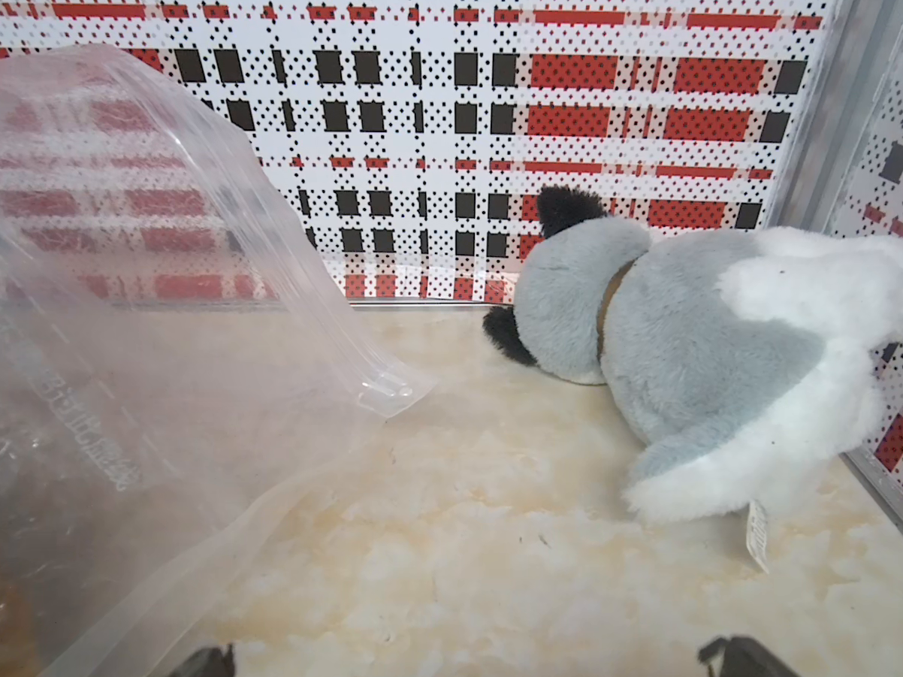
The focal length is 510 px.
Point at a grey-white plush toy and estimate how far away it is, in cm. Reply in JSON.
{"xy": [728, 327], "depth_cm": 21.9}
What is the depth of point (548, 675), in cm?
20.8
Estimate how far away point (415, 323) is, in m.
0.44
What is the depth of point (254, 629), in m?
0.22
